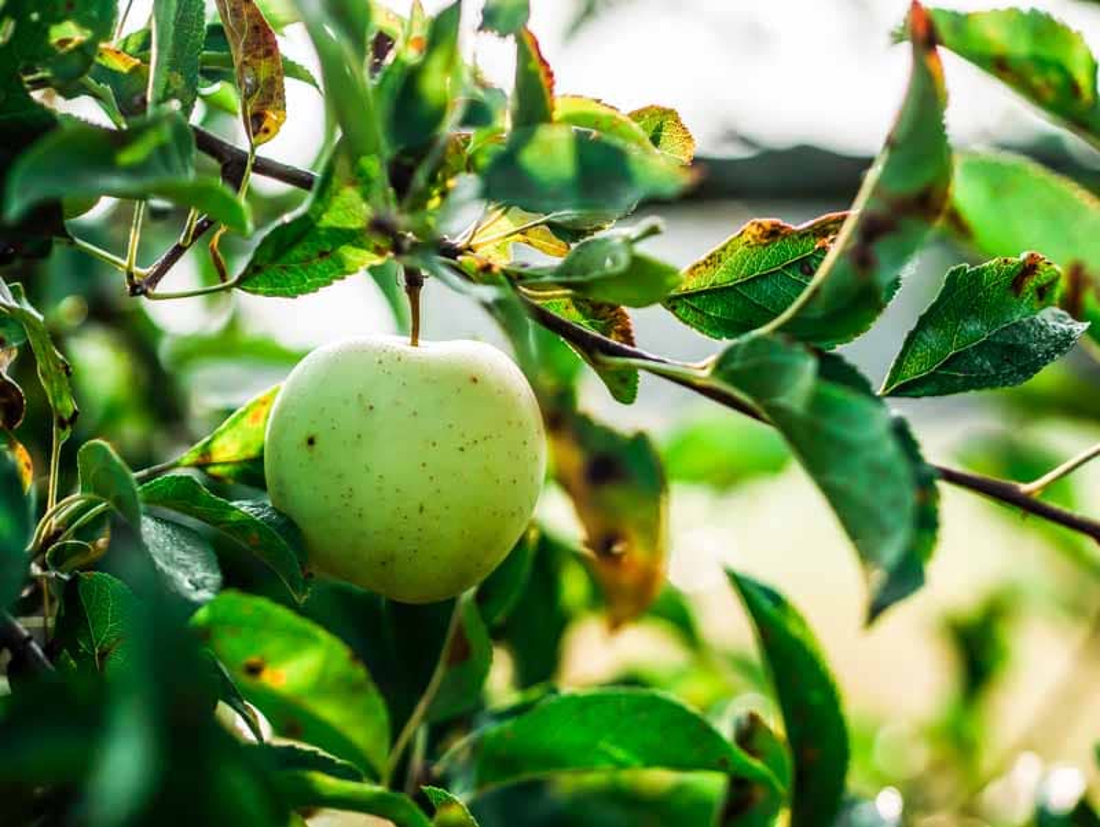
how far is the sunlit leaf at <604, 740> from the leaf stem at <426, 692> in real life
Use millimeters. 59
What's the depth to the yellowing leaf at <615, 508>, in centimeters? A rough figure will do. 55
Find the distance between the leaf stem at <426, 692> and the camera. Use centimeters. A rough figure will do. 57
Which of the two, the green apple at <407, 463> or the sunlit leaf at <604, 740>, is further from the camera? sunlit leaf
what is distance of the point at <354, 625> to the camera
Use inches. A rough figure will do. 24
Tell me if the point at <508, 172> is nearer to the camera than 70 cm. yes
